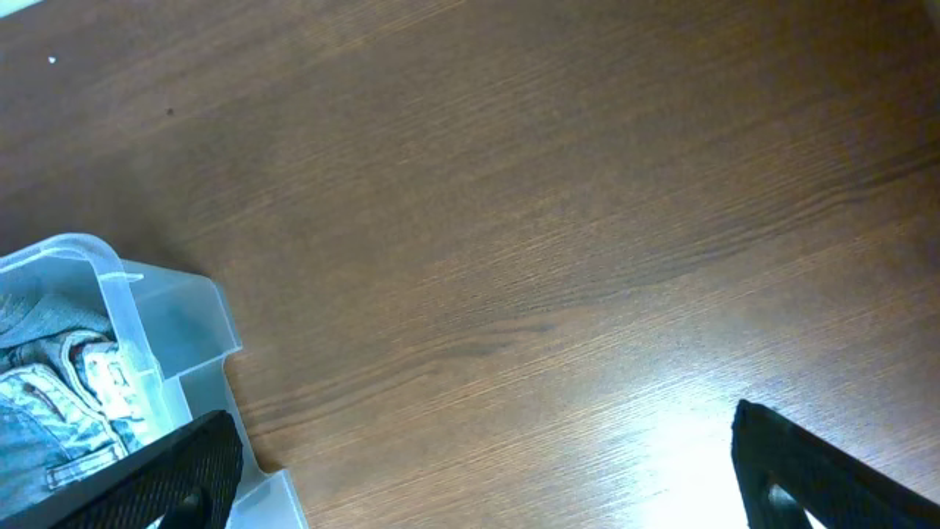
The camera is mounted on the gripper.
<question>How far should I advance the hand so its fingertips are level with the container near [165, 306]? Round it.</question>
<answer>19 centimetres</answer>
<question>Left/right offset of the container near [165, 306] with respect to the end effector? Round it.</question>
<answer>Left 19 centimetres</answer>
